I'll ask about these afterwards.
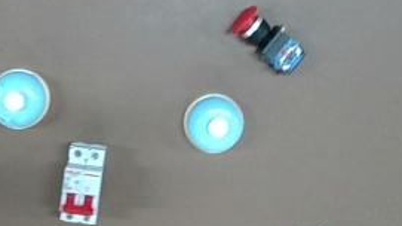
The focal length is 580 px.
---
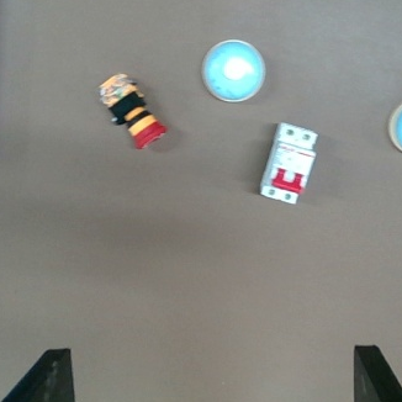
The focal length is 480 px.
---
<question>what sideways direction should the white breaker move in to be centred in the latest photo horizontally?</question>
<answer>left</answer>
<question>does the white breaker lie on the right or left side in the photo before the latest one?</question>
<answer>left</answer>
